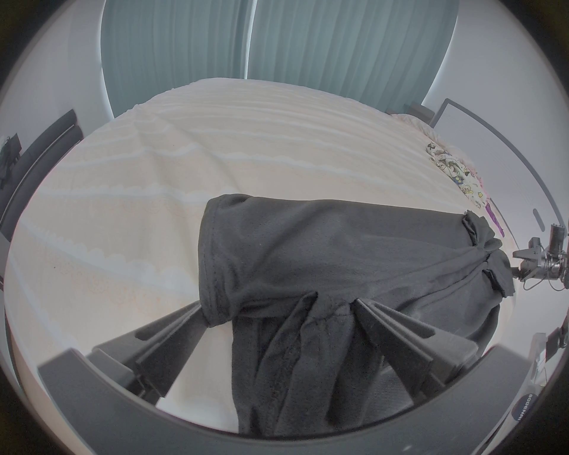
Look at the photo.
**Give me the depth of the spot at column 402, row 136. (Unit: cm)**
48.9 cm.

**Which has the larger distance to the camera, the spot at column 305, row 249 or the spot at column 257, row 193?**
The spot at column 257, row 193.

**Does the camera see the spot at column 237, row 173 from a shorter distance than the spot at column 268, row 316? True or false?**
False.

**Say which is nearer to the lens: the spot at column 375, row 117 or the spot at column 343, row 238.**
The spot at column 343, row 238.

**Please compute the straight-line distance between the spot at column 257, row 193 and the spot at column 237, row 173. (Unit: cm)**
3.7 cm.

